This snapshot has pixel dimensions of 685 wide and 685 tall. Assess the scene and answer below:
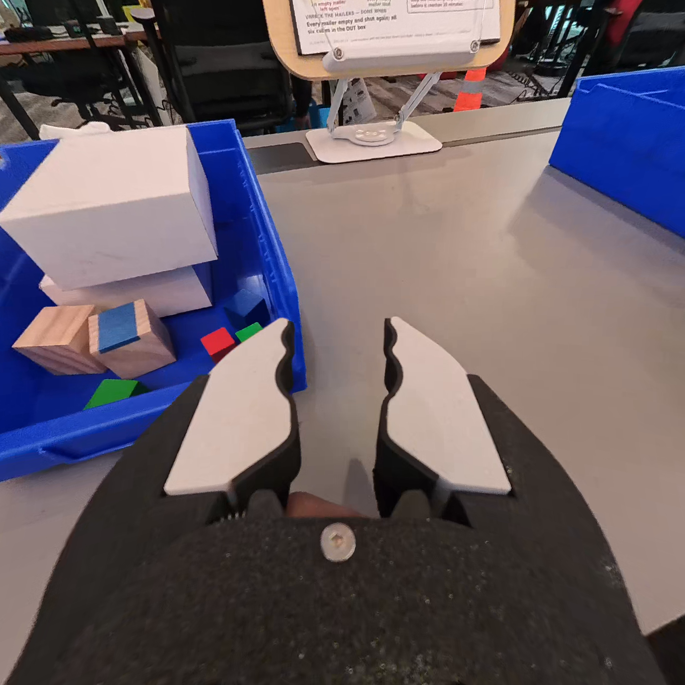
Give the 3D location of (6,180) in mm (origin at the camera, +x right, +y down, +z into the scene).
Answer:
(-297, -143, 254)

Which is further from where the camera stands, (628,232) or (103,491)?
(628,232)

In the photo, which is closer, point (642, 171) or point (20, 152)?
point (20, 152)

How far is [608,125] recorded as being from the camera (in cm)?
36.8

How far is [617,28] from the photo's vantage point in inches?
76.90

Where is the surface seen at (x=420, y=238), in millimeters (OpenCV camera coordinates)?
(93, -124, 343)

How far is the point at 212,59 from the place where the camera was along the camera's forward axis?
1.18m

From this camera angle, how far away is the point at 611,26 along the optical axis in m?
1.98

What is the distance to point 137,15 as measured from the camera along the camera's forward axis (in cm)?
115.2

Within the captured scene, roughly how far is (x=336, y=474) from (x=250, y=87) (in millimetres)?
1691

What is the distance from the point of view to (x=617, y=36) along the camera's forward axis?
1.95 metres

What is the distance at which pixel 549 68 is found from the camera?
347.6cm

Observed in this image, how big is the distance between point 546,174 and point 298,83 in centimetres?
165.6

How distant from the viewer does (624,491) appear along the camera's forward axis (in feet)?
0.58

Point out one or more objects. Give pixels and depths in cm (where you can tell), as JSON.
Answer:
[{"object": "grey table", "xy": [426, 259], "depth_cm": 31.8}, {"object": "blue plastic bin", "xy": [259, 237]}, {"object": "top white mailer box", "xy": [107, 207], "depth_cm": 17.3}]

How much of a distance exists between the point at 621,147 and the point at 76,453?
623 millimetres

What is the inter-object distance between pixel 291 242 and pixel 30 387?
0.861 feet

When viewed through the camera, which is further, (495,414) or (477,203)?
(477,203)
